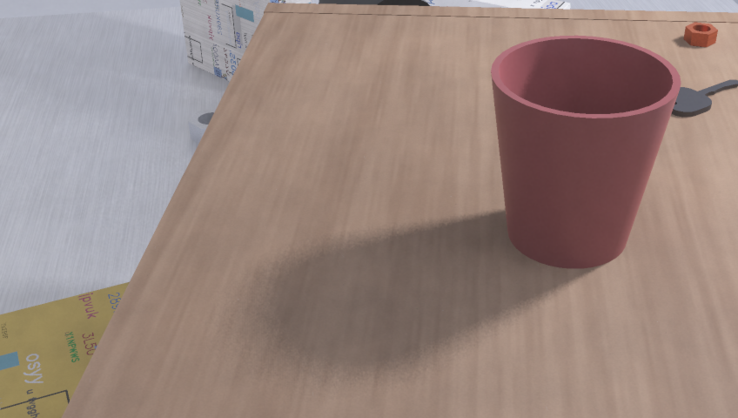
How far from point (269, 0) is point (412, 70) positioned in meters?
0.46

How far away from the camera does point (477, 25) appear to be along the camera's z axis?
61.0cm

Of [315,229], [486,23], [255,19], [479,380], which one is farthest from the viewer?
[255,19]

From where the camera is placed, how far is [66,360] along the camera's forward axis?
0.68m

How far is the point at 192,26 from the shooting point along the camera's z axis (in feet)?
3.59

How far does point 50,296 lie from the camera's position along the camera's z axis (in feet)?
2.56

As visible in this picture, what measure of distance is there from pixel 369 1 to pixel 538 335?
49.6 cm

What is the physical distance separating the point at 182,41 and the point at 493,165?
0.79 meters

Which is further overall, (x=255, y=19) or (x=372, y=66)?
(x=255, y=19)

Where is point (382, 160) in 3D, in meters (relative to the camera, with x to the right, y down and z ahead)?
(0.007, -0.024, 0.477)

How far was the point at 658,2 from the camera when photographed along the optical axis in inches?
49.37

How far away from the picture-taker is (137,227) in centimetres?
85.6

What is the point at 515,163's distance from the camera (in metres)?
0.38

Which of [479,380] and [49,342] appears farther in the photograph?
[49,342]

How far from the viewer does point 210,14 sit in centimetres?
106.0

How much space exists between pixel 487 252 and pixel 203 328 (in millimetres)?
123

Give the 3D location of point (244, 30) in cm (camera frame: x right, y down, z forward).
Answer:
(-13.1, -18.8, 102.8)
